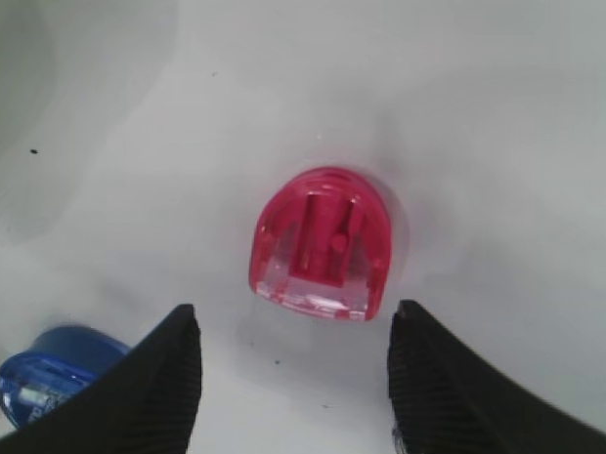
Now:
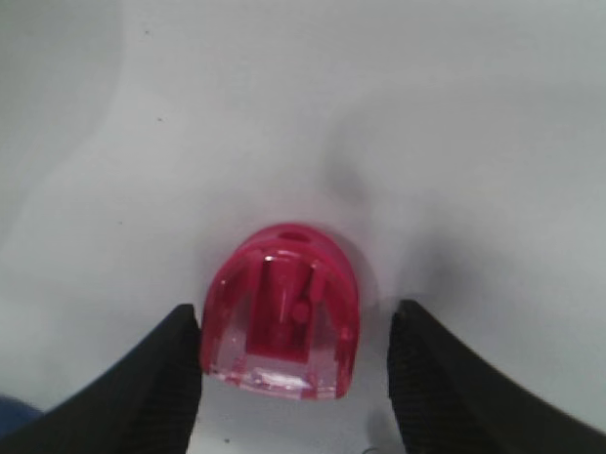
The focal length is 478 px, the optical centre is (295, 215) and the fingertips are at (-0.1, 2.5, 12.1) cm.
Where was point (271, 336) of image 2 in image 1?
[311, 262]
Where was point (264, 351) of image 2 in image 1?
[305, 275]
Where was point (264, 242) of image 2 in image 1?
[309, 179]
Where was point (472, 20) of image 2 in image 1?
out of view
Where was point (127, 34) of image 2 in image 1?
out of view
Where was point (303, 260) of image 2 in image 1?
[344, 195]
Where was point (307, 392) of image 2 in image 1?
[341, 313]
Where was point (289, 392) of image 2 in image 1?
[325, 311]
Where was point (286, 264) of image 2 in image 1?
[329, 198]
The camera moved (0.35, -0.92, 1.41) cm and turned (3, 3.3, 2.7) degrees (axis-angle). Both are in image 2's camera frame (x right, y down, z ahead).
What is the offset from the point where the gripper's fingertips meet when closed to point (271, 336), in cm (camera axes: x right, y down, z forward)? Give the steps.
Match in image 1: (311, 262)
Lens distortion: small
With the camera's turn undone = (311, 262) rotated by (-3, -3.3, -2.7) degrees = (286, 287)
Shift in y = 287 - 336 = -49 px
Pixels from centre = 287 - 215 = 72 px
Depth = (focal length · move down - pixels from centre · move ahead) / shift = (478 · (-0.92) - 72 · 1.41) / (-49) = (-439.76 - 101.52) / (-49) = -541.28 / (-49) = 11.0 cm
Right of the camera = (x - centre x) · depth / focal length = (271 - 295) · 11.0 / 478 = -0.6 cm
Down from the camera = (y - centre y) · depth / focal length = (336 - 215) · 11.0 / 478 = 2.8 cm
Offset = (right, down, depth) - fingertips = (-0.6, 2.8, 11.0) - (-0.1, 2.5, 12.1) = (-0.5, 0.3, -1.1) cm
Between the fingers? yes
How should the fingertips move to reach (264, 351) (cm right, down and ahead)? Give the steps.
Match in image 1: (305, 275)
Lens distortion: small
With the camera's turn undone = (305, 275) rotated by (-3, -3.3, -2.7) degrees = (281, 301)
Shift in y = 301 - 351 = -50 px
Pixels from centre = 301 - 215 = 86 px
Depth = (focal length · move down - pixels from centre · move ahead) / shift = (478 · (-0.92) - 86 · 1.41) / (-50) = (-439.76 - 121.26) / (-50) = -561.02 / (-50) = 11.2 cm
Right of the camera = (x - centre x) · depth / focal length = (264 - 295) · 11.2 / 478 = -0.7 cm
Down from the camera = (y - centre y) · depth / focal length = (351 - 215) · 11.2 / 478 = 3.2 cm
Offset = (right, down, depth) - fingertips = (-0.7, 3.2, 11.2) - (-0.1, 2.5, 12.1) = (-0.6, 0.7, -0.9) cm
Between the fingers? yes
